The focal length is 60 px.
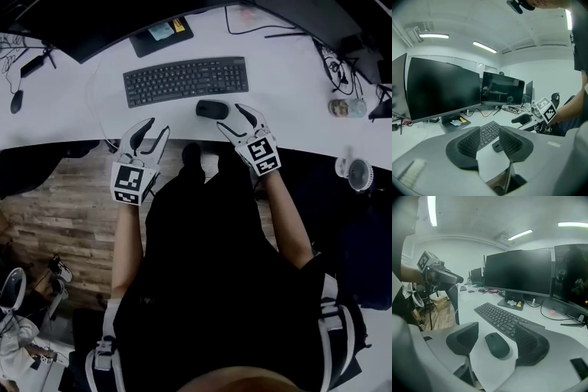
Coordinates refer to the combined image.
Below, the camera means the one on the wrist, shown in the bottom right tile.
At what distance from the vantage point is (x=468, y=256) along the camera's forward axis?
2.453 meters

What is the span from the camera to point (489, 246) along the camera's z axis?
2781mm

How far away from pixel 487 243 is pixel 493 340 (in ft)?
12.103

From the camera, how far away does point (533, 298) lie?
1.401 feet

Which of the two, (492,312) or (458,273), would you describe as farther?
(458,273)

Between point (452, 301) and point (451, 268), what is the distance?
2.442m

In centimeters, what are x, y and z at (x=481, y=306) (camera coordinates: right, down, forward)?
(-6.5, 9.6, 43.0)

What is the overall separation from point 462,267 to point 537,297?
2.947 metres

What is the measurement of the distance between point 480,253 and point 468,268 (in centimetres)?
104.2

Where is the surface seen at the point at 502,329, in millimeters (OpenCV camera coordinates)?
(52, 158, 226)

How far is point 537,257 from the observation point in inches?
11.04

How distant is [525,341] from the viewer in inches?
1.97

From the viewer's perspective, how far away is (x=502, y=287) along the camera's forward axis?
457 mm

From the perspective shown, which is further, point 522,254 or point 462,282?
point 522,254

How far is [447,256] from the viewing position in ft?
6.635

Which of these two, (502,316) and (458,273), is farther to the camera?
(458,273)

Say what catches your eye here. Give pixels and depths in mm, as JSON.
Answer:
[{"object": "mouse", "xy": [497, 345], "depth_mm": 152}, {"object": "keyboard", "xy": [502, 316], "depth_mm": 303}]

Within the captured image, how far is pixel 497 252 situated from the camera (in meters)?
3.074
